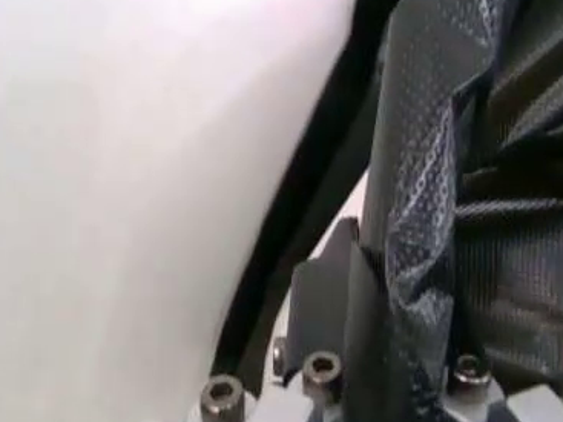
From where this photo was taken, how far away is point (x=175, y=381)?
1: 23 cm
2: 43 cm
2
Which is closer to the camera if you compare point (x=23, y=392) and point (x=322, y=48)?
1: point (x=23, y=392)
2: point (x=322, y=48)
2
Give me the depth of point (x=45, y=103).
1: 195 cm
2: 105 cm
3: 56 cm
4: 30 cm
4
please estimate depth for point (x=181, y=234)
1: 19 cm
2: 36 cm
2
